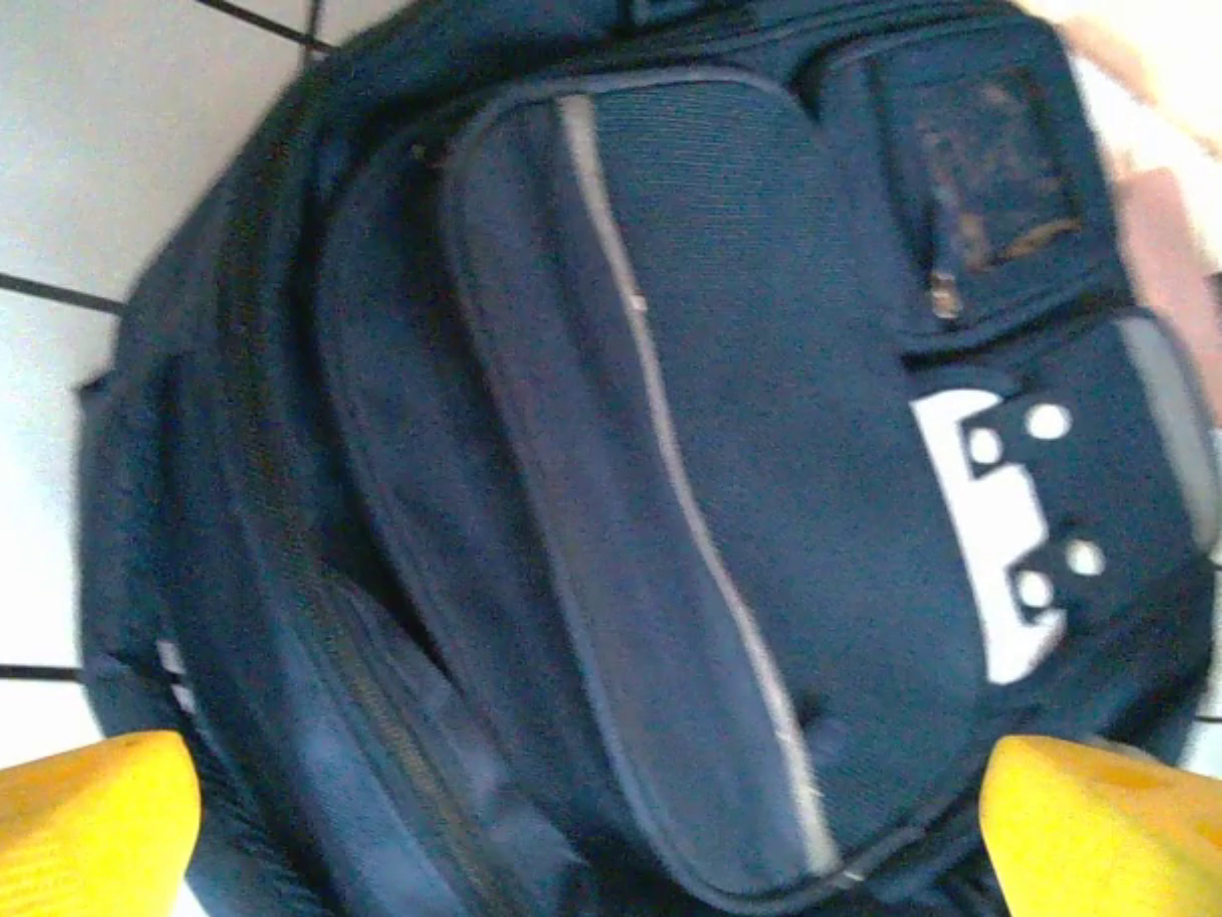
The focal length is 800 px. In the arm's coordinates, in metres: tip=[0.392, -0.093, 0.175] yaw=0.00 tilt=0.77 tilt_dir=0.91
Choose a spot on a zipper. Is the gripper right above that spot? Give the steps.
Zipper: pixel (575, 109)
Going straight down, the gripper lands at: (372, 690)
Error right in the picture ~ 0.054 m
Error up in the picture ~ 0.154 m
Picture right, in the arm's axes = (cos(yaw), sin(yaw)) = (cos(0.00), sin(0.00)) = (1.000, 0.000)
Picture up, in the arm's axes = (-sin(yaw), cos(yaw)) = (0.000, 1.000)
Move = error right * picture right + error up * picture up = 0.054 * (1.000, 0.000) + 0.154 * (0.000, 1.000) = (0.054, 0.154) m
Goal = tip + move = (0.392, -0.093) + (0.054, 0.154) = (0.446, 0.061) m
Length of the move = sqrt(0.054**2 + 0.154**2) = 0.163 m
Lined up (within 0.02 m)? 0.163 >= 0.02, so no
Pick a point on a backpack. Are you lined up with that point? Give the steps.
Backpack: pixel (644, 431)
Going straight down, the gripper lands at: (372, 690)
Error right in the picture ~ 0.077 m
Error up in the picture ~ 0.065 m
Picture right, in the arm's axes = (cos(yaw), sin(yaw)) = (cos(0.00), sin(0.00)) = (1.000, 0.000)
Picture up, in the arm's axes = (-sin(yaw), cos(yaw)) = (0.000, 1.000)
Move = error right * picture right + error up * picture up = 0.077 * (1.000, 0.000) + 0.065 * (0.000, 1.000) = (0.077, 0.065) m
Goal = tip + move = (0.392, -0.093) + (0.077, 0.065) = (0.469, -0.028) m
Length of the move = sqrt(0.077**2 + 0.065**2) = 0.101 m
Lined up (within 0.02 m)? 0.101 >= 0.02, so no
